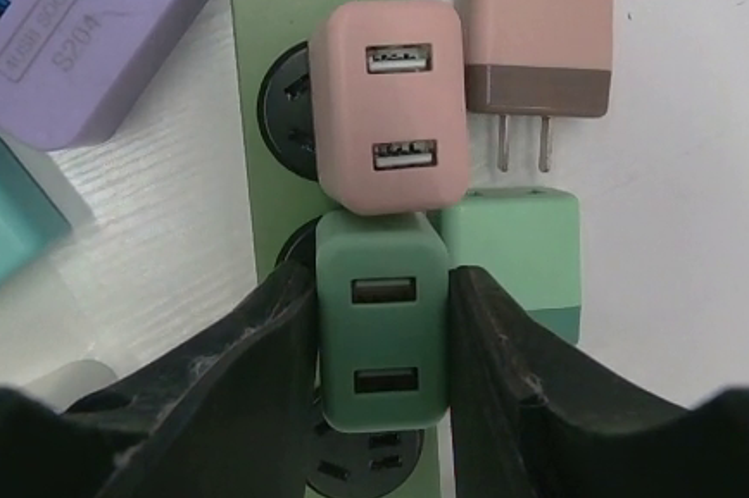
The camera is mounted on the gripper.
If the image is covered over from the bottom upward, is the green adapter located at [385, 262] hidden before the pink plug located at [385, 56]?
Yes
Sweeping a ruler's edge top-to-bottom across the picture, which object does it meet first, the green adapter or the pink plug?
The pink plug
